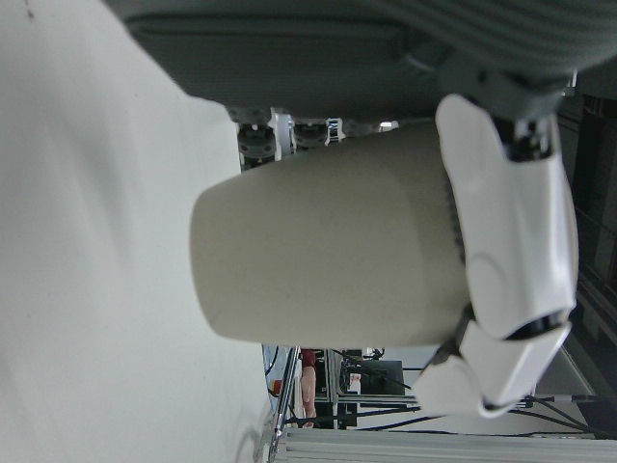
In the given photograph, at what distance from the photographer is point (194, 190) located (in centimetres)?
40.9

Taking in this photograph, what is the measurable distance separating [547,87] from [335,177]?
0.056 meters

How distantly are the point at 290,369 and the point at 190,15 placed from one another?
73.7 centimetres

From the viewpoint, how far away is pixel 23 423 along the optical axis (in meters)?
0.207

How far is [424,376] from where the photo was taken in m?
0.114

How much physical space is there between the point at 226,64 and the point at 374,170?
0.153 ft

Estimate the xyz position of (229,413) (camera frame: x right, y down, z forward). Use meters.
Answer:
(-0.089, 0.205, 0.497)

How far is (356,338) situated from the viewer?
4.55 inches

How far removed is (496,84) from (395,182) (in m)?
0.041

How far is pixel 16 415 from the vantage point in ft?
0.667

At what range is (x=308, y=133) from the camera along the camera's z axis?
0.151 meters

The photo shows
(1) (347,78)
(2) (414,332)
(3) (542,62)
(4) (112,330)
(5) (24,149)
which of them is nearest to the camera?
(3) (542,62)

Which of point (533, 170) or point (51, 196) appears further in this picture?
point (51, 196)

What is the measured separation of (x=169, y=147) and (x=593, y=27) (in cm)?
34.0

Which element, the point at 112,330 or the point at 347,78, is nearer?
the point at 347,78

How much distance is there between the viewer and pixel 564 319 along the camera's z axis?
0.084 meters

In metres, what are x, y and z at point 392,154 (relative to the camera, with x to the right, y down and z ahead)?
(0.021, -0.019, 0.112)

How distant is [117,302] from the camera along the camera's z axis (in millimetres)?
284

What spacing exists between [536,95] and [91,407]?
0.909 feet

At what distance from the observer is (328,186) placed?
0.375 ft

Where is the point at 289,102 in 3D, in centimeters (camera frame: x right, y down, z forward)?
(-0.4, -2.7, 9.4)

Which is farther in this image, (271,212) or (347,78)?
(271,212)

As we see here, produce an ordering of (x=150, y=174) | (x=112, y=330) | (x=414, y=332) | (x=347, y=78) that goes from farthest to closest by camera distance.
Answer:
(x=150, y=174), (x=112, y=330), (x=414, y=332), (x=347, y=78)
